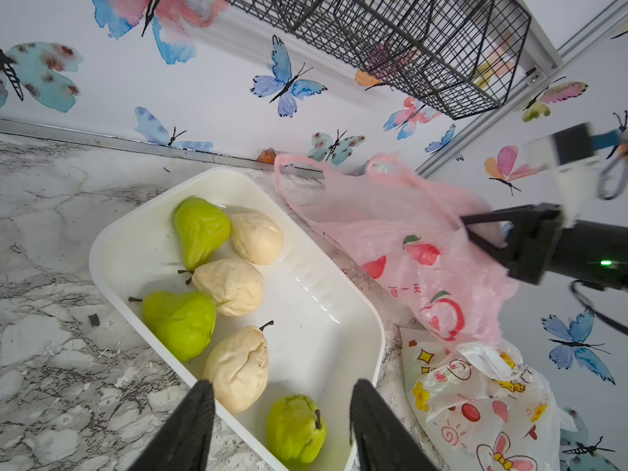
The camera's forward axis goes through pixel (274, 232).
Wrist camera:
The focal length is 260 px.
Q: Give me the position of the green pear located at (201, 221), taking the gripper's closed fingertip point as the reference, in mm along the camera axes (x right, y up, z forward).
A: (-100, 72, 242)
